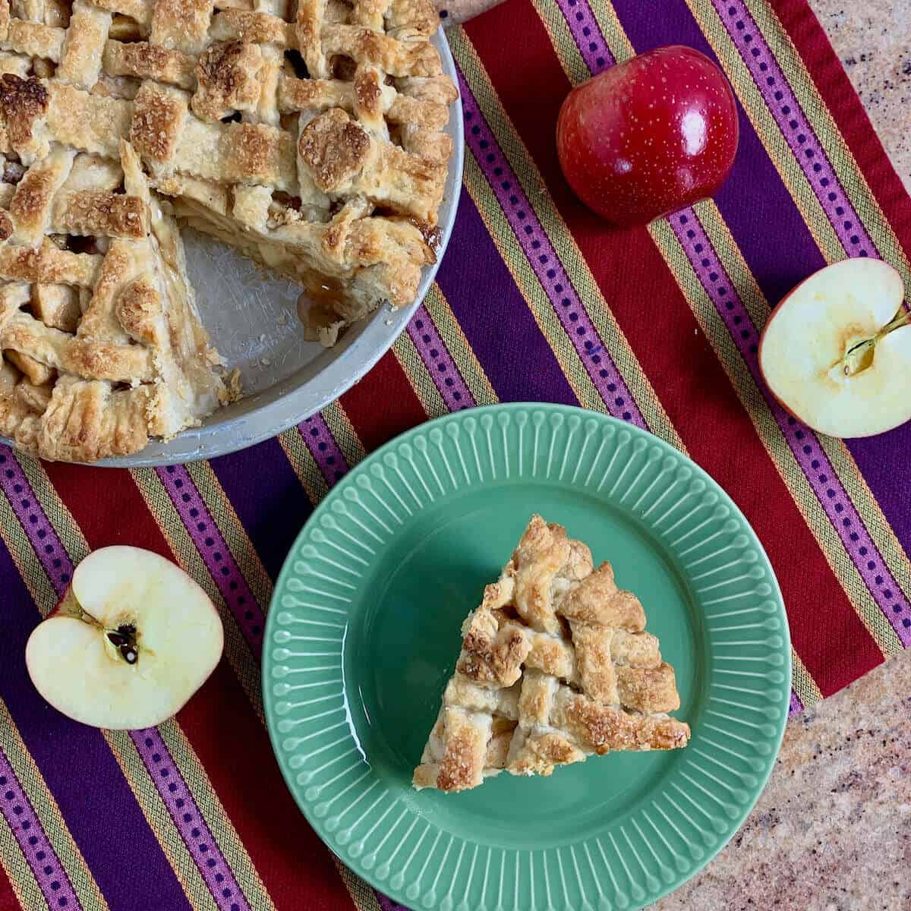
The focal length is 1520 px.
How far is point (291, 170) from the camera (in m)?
0.547
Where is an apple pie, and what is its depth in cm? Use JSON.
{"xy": [550, 671], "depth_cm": 57.1}
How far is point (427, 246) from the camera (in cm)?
55.5
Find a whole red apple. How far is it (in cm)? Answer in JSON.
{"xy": [647, 136], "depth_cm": 59.0}
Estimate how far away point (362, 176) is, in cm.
53.9
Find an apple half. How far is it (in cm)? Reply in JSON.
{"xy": [126, 641], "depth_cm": 61.9}
